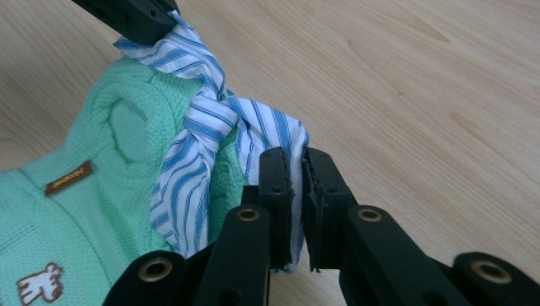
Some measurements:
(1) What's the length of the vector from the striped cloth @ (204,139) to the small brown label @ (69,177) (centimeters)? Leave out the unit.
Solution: 12.7
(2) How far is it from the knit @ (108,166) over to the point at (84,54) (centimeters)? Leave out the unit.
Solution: 12.3
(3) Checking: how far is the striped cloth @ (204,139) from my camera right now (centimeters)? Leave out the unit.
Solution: 9.7
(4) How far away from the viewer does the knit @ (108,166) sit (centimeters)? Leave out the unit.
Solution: 15.8
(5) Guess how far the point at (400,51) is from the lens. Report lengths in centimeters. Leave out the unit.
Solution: 20.5
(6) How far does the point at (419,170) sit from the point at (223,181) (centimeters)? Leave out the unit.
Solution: 13.0
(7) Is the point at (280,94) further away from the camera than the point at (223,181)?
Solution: yep
